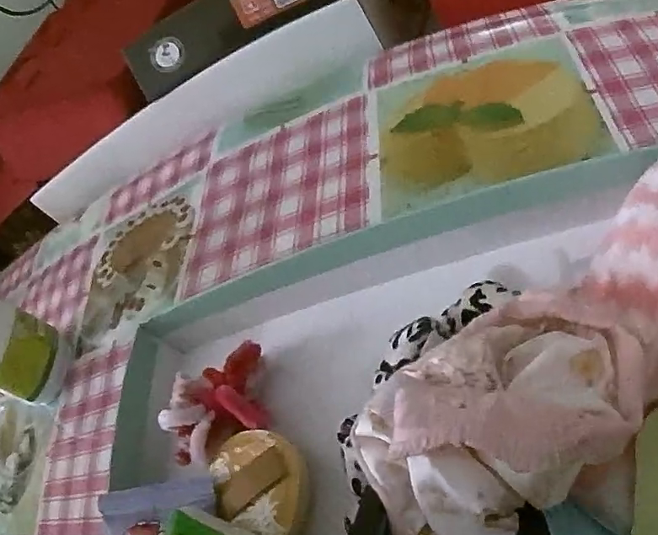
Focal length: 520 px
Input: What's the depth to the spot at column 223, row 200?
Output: Approx. 324 millimetres
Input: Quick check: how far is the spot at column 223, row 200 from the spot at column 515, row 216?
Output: Approx. 196 millimetres
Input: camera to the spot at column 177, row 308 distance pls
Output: Approx. 234 millimetres
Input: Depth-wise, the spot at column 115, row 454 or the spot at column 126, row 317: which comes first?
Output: The spot at column 115, row 454
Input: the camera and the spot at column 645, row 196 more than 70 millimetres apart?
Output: Yes
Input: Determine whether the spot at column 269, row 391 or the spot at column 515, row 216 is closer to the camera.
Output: The spot at column 515, row 216
